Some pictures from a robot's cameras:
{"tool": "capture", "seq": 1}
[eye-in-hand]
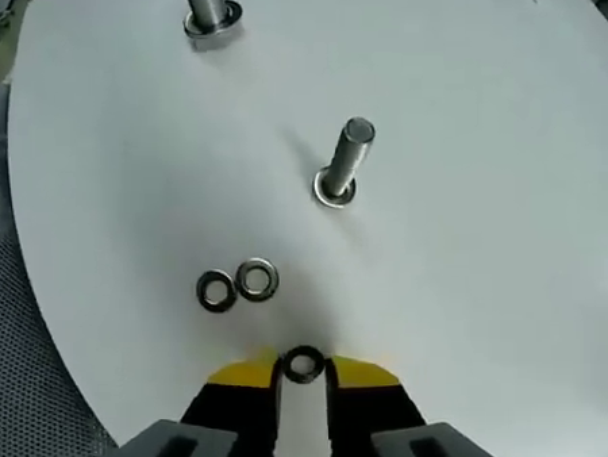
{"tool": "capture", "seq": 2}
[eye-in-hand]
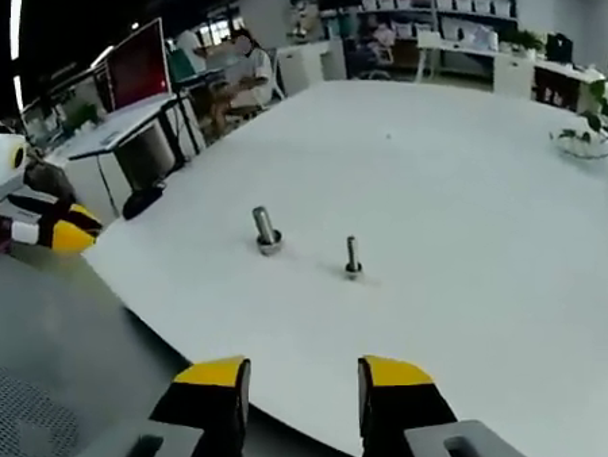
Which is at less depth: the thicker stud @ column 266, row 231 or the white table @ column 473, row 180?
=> thicker stud
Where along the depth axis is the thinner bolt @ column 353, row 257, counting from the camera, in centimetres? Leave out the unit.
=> 32.3
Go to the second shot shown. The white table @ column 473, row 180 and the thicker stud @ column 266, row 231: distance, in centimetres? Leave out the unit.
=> 37.6
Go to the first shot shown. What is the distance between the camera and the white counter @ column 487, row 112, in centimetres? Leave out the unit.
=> 15.1
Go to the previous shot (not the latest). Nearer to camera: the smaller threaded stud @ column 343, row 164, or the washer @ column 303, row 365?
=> smaller threaded stud
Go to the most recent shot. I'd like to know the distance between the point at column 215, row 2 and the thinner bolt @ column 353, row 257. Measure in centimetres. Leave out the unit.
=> 607.6
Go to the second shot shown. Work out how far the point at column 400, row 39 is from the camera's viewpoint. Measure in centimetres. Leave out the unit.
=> 423.9
